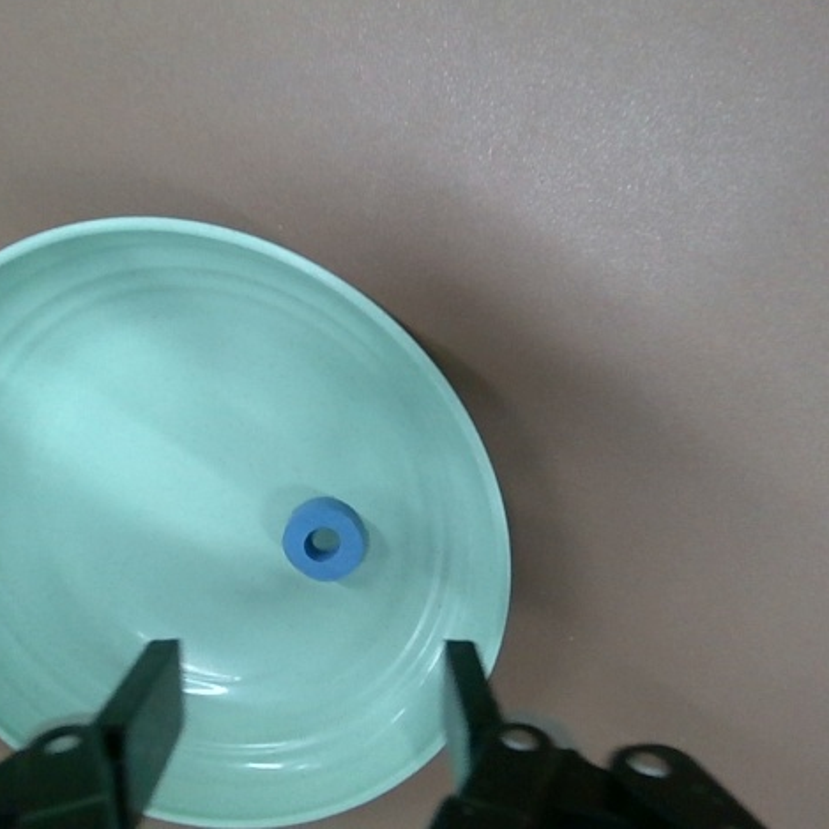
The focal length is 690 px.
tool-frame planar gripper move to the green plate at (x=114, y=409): Left: 66 mm, up: 58 mm
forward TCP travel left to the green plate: 59 mm
